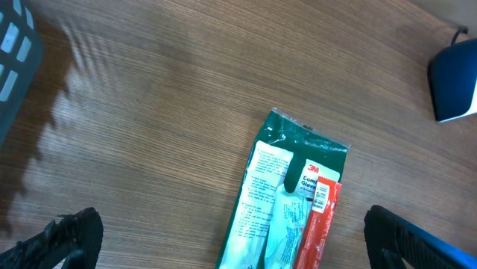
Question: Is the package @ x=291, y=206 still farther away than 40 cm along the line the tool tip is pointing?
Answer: no

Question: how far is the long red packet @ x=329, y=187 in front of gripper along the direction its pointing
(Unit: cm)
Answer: about 18.9 cm

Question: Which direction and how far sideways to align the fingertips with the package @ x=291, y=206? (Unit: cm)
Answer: 6.2 cm to the right

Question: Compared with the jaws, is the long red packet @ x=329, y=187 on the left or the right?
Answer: right

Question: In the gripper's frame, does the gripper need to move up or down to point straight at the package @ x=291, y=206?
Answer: down

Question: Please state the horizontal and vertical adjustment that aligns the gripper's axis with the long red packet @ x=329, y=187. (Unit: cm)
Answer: 12.0 cm to the right, 13.2 cm down

